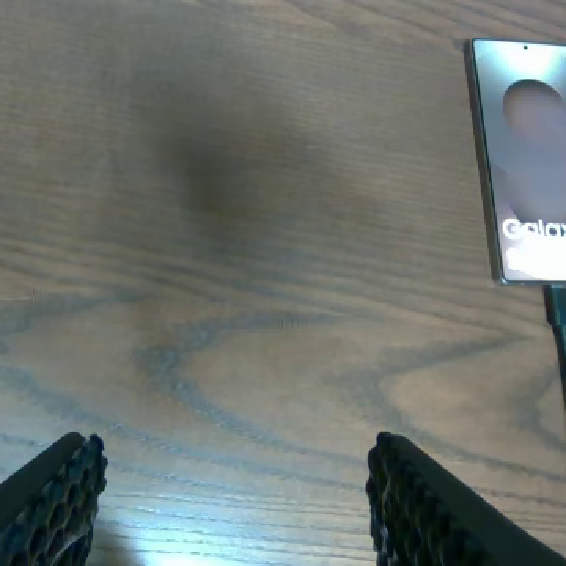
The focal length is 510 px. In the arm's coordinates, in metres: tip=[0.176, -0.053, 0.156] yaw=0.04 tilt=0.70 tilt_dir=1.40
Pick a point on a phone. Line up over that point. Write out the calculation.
Phone: at (541, 186)
Spot straight below the gripper: (176, 425)
Error right in the picture ≈ 0.214 m
Error up in the picture ≈ 0.141 m
Picture right, in the arm's axes = (cos(yaw), sin(yaw)) = (cos(0.04), sin(0.04)) = (0.999, 0.040)
Picture up, in the arm's axes = (-sin(yaw), cos(yaw)) = (-0.040, 0.999)
Move = error right × picture right + error up × picture up = 0.214 × (0.999, 0.040) + 0.141 × (-0.040, 0.999) = (0.208, 0.149) m
New position = tip + move = (0.176, -0.053) + (0.208, 0.149) = (0.384, 0.096) m
Distance to move = √(0.208² + 0.149²) = 0.256 m
Lined up before the move (within 0.02 m)? 0.256 ≥ 0.02, so no
